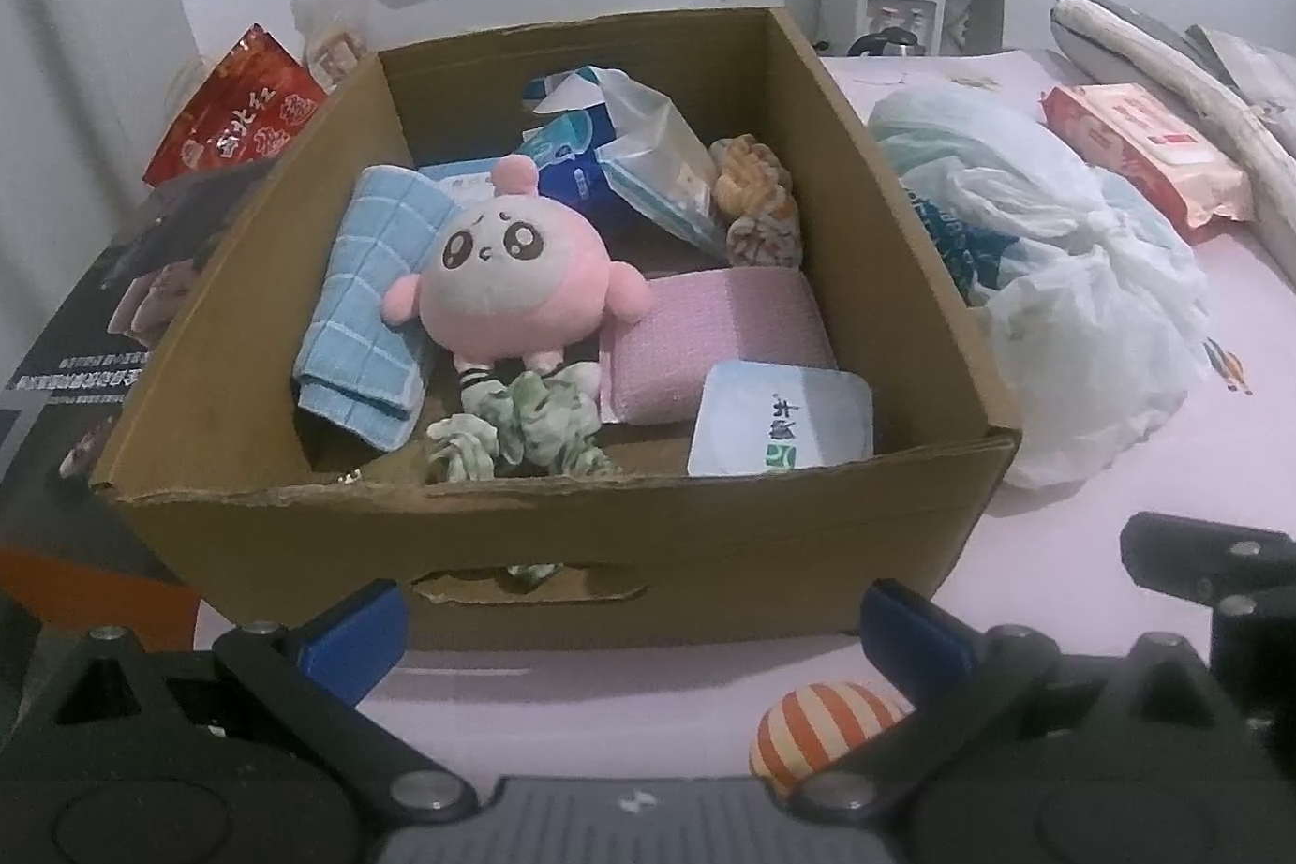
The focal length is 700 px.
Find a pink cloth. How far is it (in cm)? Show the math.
Pixel: (718, 337)
Opposite edges: (600, 360), (823, 326)
Apparent span = sqrt((823 - 600)**2 + (360 - 326)**2) = 226 px
Actual span ~ 10.5 cm
Distance from the camera = focal length * actual span / apparent span = 700 * 10.5 / 226 = 32.5 cm
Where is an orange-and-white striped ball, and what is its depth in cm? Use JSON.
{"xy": [816, 726], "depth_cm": 23.1}
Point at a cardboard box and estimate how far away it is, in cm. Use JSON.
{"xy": [535, 534], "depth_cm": 18.6}
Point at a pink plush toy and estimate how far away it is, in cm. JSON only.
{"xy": [502, 276], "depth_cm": 30.7}
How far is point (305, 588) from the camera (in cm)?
21.5
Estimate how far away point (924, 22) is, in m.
1.42
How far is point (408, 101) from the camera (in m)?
0.44
